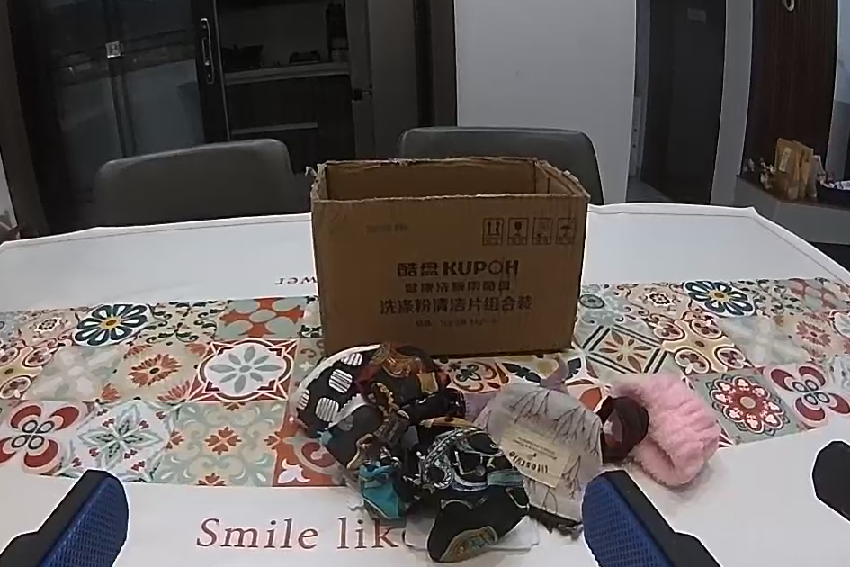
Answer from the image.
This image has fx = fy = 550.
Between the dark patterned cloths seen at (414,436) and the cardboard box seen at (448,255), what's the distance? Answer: 6.5 in
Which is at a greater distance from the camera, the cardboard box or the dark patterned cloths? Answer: The cardboard box
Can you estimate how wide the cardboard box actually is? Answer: 9.1 in
